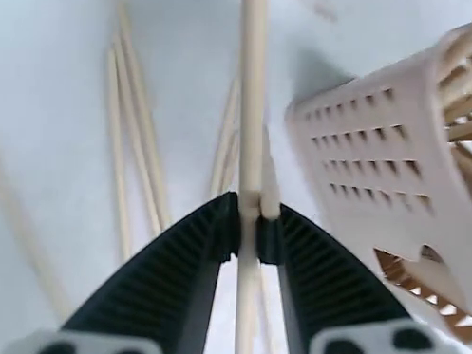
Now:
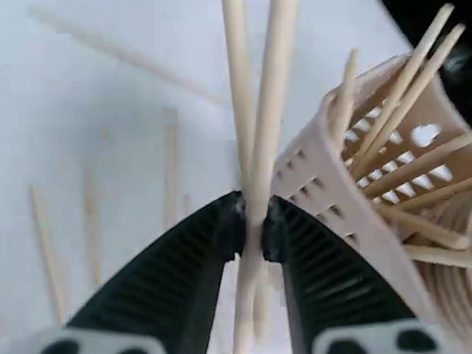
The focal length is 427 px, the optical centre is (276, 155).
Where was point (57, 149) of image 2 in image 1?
[115, 26]
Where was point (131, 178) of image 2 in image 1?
[188, 72]
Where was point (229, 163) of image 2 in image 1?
[293, 72]
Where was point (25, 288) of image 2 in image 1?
[74, 167]
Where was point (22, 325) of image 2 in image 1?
[70, 201]
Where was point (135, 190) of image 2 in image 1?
[191, 85]
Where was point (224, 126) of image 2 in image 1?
[295, 28]
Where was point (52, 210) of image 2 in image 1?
[106, 92]
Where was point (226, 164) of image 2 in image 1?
[290, 73]
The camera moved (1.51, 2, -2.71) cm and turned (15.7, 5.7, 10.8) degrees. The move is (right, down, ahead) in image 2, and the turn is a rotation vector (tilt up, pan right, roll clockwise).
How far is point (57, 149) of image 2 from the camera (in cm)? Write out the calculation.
Same point in image 1: (115, 26)
Lens distortion: small
Corrected for the turn = (115, 26) rotated by (-15.7, -5.7, -10.8) degrees = (60, 180)
Parallax in y = 180 - 149 = 31 px
Pixels from centre = 180 - 155 = 25 px
Depth = (focal length * move down - pixels from centre * move ahead) / parallax = (427 * 2 - 25 * (-2.71)) / 31 = (854 - (-67.75)) / 31 = 921.75 / 31 = 29.7 cm
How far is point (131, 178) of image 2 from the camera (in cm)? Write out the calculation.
Same point in image 1: (188, 72)
Lens distortion: small
Corrected for the turn = (188, 72) rotated by (-15.7, -5.7, -10.8) degrees = (141, 211)
Parallax in y = 211 - 178 = 33 px
Pixels from centre = 211 - 155 = 56 px
Depth = (focal length * move down - pixels from centre * move ahead) / parallax = (427 * 2 - 56 * (-2.71)) / 33 = (854 - (-151.76)) / 33 = 1005.76 / 33 = 30.5 cm
